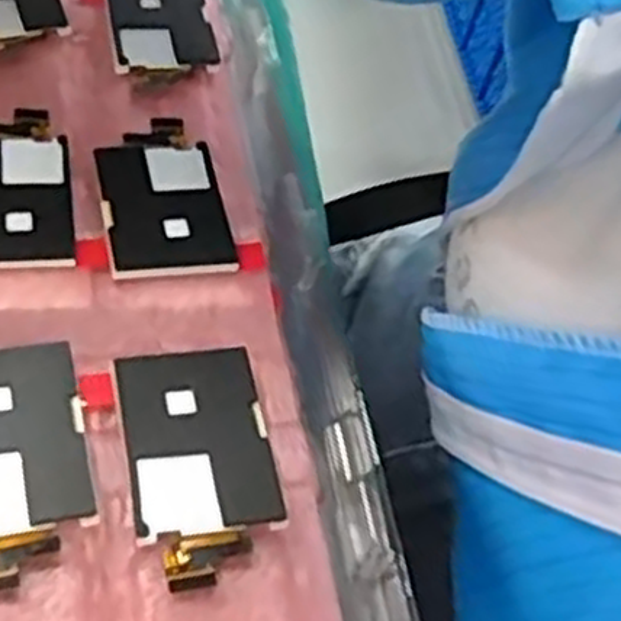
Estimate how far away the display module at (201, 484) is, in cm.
24.4
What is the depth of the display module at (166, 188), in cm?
29.9
